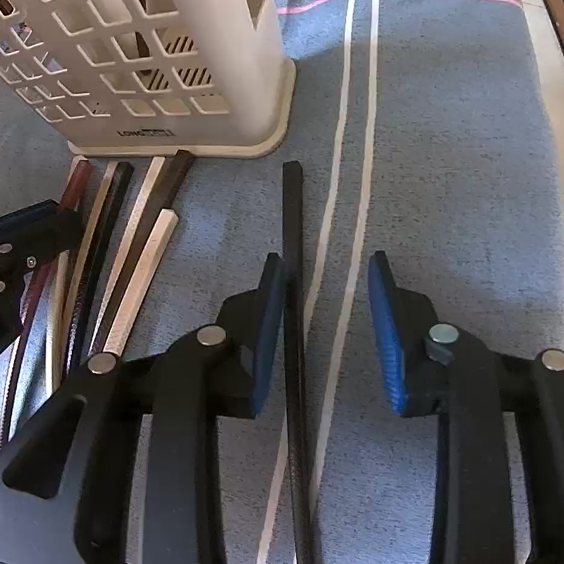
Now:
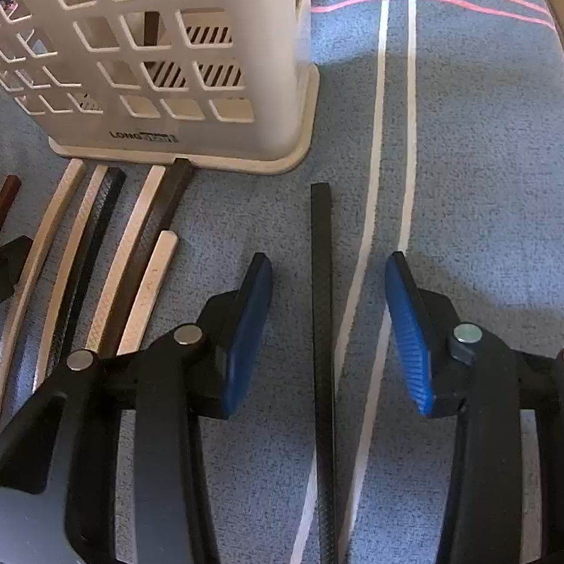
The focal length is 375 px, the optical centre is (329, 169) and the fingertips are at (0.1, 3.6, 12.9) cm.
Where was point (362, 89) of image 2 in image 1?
[331, 77]
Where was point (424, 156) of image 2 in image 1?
[382, 127]
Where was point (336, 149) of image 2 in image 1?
[308, 132]
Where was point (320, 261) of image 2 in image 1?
[289, 226]
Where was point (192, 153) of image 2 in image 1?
[187, 144]
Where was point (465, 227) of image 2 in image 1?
[423, 189]
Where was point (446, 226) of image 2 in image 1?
[405, 188]
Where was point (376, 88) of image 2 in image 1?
[343, 75]
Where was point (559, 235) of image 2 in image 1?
[515, 194]
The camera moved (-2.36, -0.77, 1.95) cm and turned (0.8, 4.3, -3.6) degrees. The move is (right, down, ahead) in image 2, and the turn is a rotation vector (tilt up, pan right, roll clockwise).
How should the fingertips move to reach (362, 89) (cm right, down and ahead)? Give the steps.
Same point in image 1: (331, 77)
Lens distortion: small
Corrected for the turn = (331, 77) rotated by (-0.8, -4.3, 3.6) degrees = (308, 82)
Parallax in x = 308 - 362 = -54 px
Pixels from centre = 308 - 329 = -21 px
Depth = (focal length × move right - pixels from centre × move ahead) / parallax = (375 × (-2.36) - (-21) × 1.95) / (-54) = (-885 - (-40.95)) / (-54) = -844.05 / (-54) = 15.6 cm
Right of the camera = (x - centre x) × depth / focal length = (362 - 329) × 15.6 / 375 = 1.4 cm
Down from the camera = (y - centre y) × depth / focal length = (89 - 169) × 15.6 / 375 = -3.3 cm
From the fingertips = (right, down, depth) - fingertips = (1.4, -3.3, 15.6) - (0.1, 3.6, 12.9) = (1.3, -6.9, 2.7) cm
Is that point where the fingertips would close? no
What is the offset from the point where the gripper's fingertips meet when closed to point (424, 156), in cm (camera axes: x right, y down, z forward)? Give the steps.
Same point in image 1: (382, 127)
Lens distortion: small
Corrected for the turn = (382, 127) rotated by (-0.8, -4.3, 3.6) degrees = (356, 135)
Parallax in x = 356 - 424 = -68 px
Pixels from centre = 356 - 329 = 27 px
Depth = (focal length × move right - pixels from centre × move ahead) / parallax = (375 × (-2.36) - 27 × 1.95) / (-68) = (-885 - 52.65) / (-68) = -937.65 / (-68) = 13.8 cm
Right of the camera = (x - centre x) × depth / focal length = (424 - 329) × 13.8 / 375 = 3.5 cm
Down from the camera = (y - centre y) × depth / focal length = (156 - 169) × 13.8 / 375 = -0.5 cm
From the fingertips = (right, down, depth) - fingertips = (3.5, -0.5, 13.8) - (0.1, 3.6, 12.9) = (3.4, -4.1, 0.9) cm
Is that point where the fingertips would close? no
